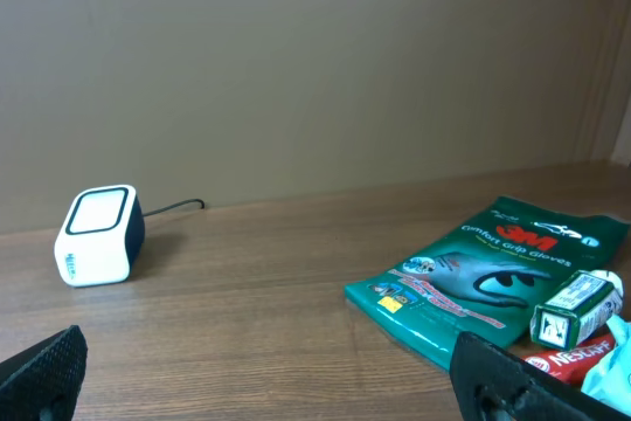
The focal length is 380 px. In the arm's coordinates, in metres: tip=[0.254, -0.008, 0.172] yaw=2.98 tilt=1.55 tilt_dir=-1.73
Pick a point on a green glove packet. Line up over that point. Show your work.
Green glove packet: at (483, 281)
Where the gripper would land: below the picture
Error right in the picture ≈ 0.184 m
Error up in the picture ≈ 0.230 m
Picture right, in the arm's axes = (cos(yaw), sin(yaw)) = (cos(2.98), sin(2.98)) = (-0.987, 0.161)
Picture up, in the arm's axes = (-sin(yaw), cos(yaw)) = (-0.161, -0.987)
Move = error right × picture right + error up × picture up = 0.184 × (-0.987, 0.161) + 0.230 × (-0.161, -0.987) = (-0.219, -0.197) m
New position = tip + move = (0.254, -0.008) + (-0.219, -0.197) = (0.035, -0.205) m
Distance to move = √((-0.219)² + (-0.197)²) = 0.295 m
Lined up before moving (within 0.02 m)? 0.295 ≥ 0.02, so no
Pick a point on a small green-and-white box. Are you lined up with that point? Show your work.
Small green-and-white box: at (579, 306)
Where the gripper would land: below the picture
Error right in the picture ≈ 0.216 m
Error up in the picture ≈ 0.156 m
Picture right, in the arm's axes = (cos(yaw), sin(yaw)) = (cos(2.98), sin(2.98)) = (-0.987, 0.161)
Picture up, in the arm's axes = (-sin(yaw), cos(yaw)) = (-0.161, -0.987)
Move = error right × picture right + error up × picture up = 0.216 × (-0.987, 0.161) + 0.156 × (-0.161, -0.987) = (-0.238, -0.119) m
New position = tip + move = (0.254, -0.008) + (-0.238, -0.119) = (0.016, -0.127) m
Distance to move = √((-0.238)² + (-0.119)²) = 0.266 m
Lined up (within 0.02 m)? 0.266 ≥ 0.02, so no
